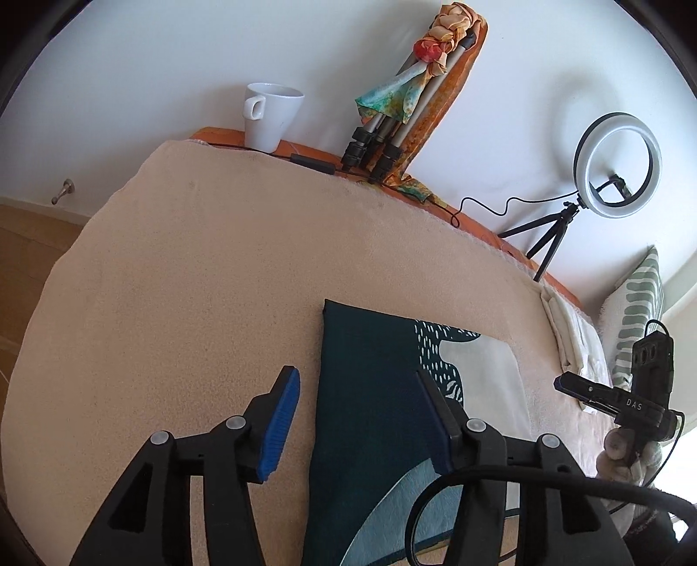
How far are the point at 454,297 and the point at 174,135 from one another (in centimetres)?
54.4

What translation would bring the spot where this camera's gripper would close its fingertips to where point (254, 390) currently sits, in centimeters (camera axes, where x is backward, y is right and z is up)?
(-3.1, -6.4, -2.5)

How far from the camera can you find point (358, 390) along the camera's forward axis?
18.5 cm

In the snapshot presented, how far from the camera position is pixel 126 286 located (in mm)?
154

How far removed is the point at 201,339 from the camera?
0.539 ft

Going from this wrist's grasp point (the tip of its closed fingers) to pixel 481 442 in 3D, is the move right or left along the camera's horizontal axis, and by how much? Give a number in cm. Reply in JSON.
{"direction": "right", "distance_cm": 4.1}

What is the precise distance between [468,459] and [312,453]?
11.4cm

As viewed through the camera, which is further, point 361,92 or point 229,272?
point 361,92

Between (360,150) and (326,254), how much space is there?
205 mm

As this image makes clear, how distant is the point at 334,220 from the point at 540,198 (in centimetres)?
47.6

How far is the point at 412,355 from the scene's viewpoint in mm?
218

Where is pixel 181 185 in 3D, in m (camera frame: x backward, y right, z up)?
(-0.229, -0.186, 0.125)

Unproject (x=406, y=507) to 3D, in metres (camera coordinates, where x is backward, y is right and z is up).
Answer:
(-0.139, 0.037, -0.140)

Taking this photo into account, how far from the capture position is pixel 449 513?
145 mm

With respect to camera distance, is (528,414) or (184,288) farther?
(528,414)

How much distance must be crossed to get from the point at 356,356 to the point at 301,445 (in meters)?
0.079

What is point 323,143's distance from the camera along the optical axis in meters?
0.396

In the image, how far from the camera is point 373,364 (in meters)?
0.204

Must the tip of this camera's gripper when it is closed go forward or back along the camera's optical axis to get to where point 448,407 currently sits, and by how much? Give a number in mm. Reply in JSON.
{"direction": "back", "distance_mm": 43}

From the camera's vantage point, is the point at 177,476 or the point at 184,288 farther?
the point at 184,288

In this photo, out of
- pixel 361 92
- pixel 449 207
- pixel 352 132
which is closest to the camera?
pixel 361 92

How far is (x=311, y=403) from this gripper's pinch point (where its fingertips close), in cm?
6.2

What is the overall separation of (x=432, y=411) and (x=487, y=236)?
20.24 inches

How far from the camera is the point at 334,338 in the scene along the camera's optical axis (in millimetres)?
202

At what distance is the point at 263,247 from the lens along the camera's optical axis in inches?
9.03

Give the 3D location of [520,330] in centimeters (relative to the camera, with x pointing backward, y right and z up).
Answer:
(-34.0, 25.0, -4.4)

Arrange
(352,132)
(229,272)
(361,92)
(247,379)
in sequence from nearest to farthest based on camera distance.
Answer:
(247,379)
(229,272)
(361,92)
(352,132)
